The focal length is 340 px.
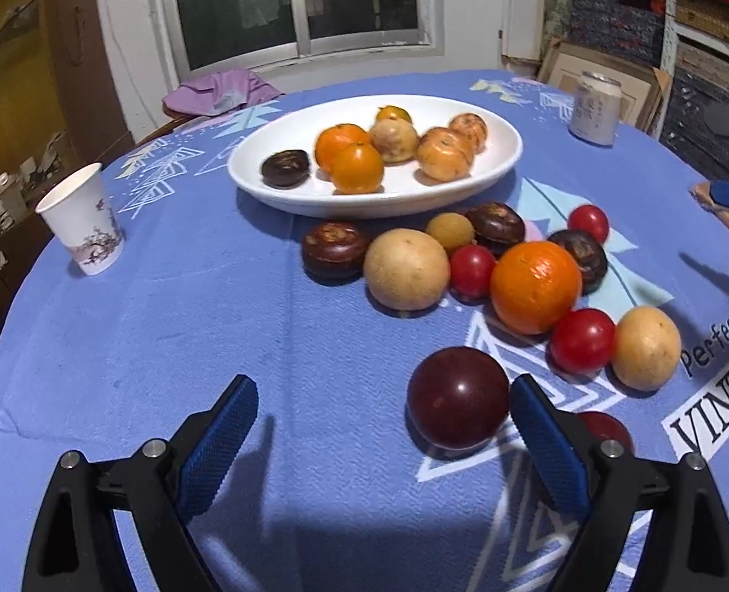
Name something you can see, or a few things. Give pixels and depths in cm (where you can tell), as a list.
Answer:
- tan round fruit (405, 268): 16.0 cm
- white plate (290, 190)
- paper cup (82, 217)
- dark red plum (457, 406): 10.4 cm

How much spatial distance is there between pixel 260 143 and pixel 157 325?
21.1 centimetres

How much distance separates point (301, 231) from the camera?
0.231m

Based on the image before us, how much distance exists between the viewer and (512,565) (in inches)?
3.35

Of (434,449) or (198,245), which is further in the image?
(198,245)

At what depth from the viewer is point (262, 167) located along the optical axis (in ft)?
0.847

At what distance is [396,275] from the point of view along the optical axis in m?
0.160

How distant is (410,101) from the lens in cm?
34.4

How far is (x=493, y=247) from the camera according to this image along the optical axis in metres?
0.188

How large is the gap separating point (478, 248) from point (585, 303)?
0.071 meters

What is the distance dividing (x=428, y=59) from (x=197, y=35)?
1.014 metres

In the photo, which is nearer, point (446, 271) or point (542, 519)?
point (542, 519)

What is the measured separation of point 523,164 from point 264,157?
251 mm

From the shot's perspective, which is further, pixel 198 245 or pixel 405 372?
pixel 198 245

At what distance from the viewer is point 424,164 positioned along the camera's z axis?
0.749ft

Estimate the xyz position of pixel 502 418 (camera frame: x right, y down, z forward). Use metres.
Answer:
(0.049, 0.044, 0.107)

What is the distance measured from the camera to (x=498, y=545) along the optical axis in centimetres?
9.2

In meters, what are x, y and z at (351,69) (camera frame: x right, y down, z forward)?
(-0.064, -0.924, 1.154)
